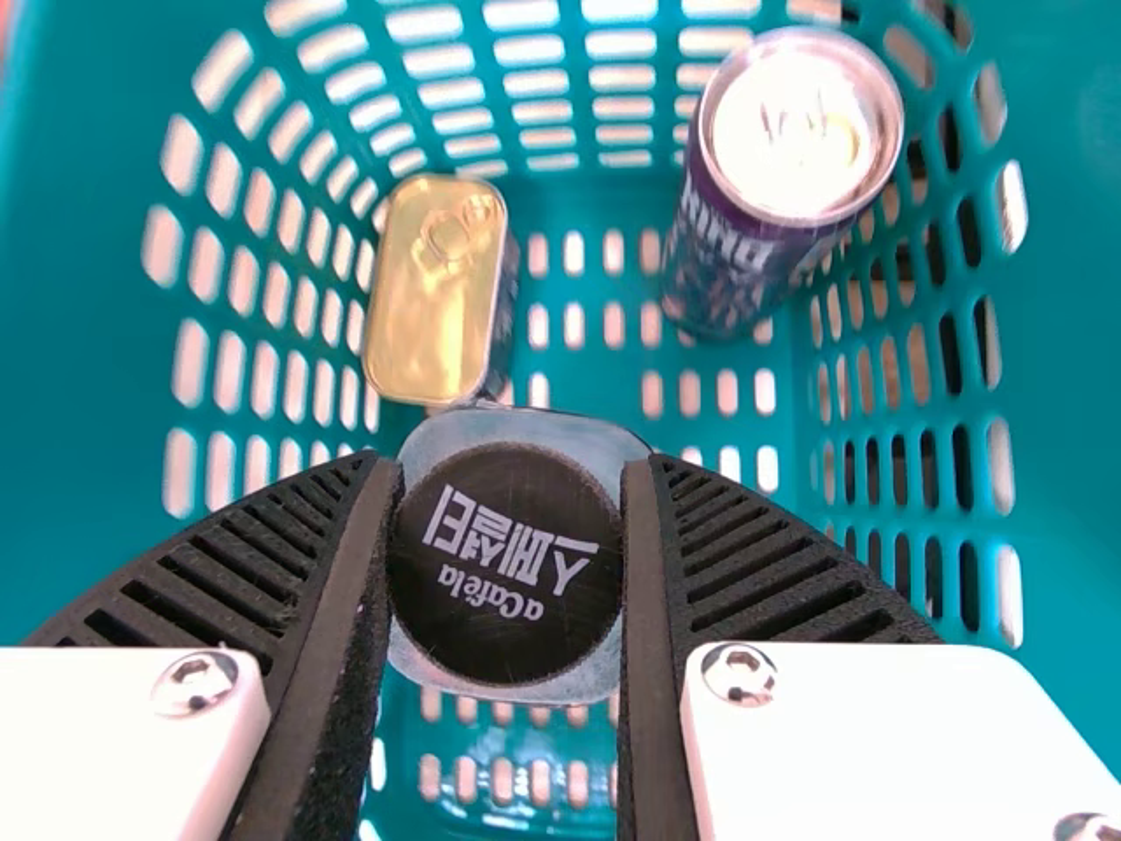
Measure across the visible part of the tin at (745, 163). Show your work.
Physical size ≈ 5.3 cm
Endpoints: (692, 117), (835, 241)
Apparent size = √((835 - 692)² + (241 - 117)²) = 189 px
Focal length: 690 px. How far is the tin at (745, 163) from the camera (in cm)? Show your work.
Distance from the camera = focal length × physical size / apparent size = 690 × 5.3 / 189 = 19.3 cm
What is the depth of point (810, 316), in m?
0.305
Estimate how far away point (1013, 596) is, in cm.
17.6
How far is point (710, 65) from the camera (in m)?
0.253
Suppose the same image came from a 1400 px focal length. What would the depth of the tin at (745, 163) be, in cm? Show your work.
Distance from the camera = focal length × physical size / apparent size = 1400 × 5.3 / 189 = 39.3 cm
